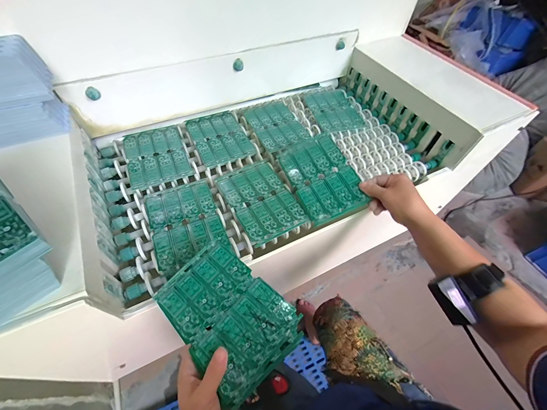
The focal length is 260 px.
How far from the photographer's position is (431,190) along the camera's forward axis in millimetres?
826

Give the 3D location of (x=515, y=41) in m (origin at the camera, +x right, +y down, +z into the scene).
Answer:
(1.826, -1.239, 1.950)

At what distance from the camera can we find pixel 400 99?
0.65 metres

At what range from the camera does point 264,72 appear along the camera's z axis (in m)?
0.69

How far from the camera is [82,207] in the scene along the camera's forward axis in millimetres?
380

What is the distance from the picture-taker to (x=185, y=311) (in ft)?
1.14

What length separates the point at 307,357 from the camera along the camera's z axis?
1.17 meters

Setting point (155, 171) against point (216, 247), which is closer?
point (216, 247)

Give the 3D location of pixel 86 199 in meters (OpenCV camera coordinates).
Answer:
(-0.297, -0.009, 0.404)

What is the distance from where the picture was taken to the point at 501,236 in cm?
162.6

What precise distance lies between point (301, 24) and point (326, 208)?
2.537 feet

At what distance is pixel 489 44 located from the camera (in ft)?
6.60

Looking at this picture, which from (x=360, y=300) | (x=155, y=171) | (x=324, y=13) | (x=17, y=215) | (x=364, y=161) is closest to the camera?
(x=17, y=215)

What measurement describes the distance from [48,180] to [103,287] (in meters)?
0.19

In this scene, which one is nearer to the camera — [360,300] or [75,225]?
[75,225]

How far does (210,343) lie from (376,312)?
1252 mm

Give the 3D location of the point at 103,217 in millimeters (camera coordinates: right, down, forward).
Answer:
(-302, 23, 452)

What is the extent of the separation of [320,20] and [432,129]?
0.57 m

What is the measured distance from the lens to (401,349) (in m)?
1.24

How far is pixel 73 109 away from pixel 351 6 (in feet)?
2.71

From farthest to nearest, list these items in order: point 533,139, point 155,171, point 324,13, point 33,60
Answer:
point 533,139 > point 324,13 > point 155,171 > point 33,60

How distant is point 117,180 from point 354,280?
50.00 inches

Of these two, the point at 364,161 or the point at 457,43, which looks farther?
the point at 457,43
